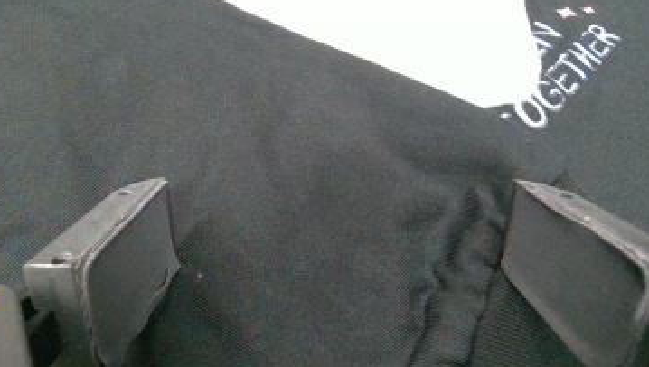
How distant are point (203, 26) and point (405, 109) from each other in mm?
76

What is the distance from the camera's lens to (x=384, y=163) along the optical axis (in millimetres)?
115

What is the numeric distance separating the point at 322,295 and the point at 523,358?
44 mm

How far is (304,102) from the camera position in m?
0.124

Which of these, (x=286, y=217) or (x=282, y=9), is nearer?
(x=286, y=217)

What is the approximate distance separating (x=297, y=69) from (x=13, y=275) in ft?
0.315

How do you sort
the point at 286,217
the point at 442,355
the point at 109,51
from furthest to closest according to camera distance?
the point at 109,51, the point at 286,217, the point at 442,355

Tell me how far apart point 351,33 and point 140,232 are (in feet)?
0.338

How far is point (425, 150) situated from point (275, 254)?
2.07 inches

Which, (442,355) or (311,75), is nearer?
(442,355)

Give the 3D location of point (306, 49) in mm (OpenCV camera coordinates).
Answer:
(-6, -46, 134)

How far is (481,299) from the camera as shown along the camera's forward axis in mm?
88

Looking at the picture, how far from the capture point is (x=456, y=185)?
112 millimetres

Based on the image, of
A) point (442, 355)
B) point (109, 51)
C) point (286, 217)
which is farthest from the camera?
point (109, 51)

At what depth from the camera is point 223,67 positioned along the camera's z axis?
0.128 metres

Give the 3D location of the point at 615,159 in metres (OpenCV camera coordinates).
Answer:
(0.089, -0.007, 0.124)

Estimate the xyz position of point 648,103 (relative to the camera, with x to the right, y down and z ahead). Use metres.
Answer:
(0.107, -0.026, 0.135)

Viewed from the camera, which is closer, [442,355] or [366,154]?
[442,355]

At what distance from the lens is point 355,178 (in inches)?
4.41

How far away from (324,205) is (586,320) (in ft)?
0.202

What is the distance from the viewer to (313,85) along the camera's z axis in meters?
0.127

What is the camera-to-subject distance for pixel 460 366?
0.080 meters

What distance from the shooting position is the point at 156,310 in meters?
0.083
